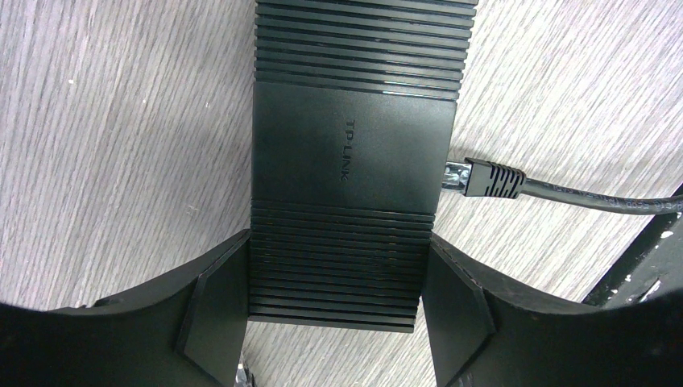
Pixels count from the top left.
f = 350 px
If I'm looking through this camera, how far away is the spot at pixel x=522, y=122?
146 mm
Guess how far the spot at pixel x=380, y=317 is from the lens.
132 mm
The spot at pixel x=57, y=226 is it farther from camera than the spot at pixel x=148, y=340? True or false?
true
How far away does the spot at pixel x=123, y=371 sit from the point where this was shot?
61 mm
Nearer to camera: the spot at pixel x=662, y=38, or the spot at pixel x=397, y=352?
the spot at pixel x=662, y=38
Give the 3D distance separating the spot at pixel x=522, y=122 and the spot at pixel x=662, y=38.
62 mm
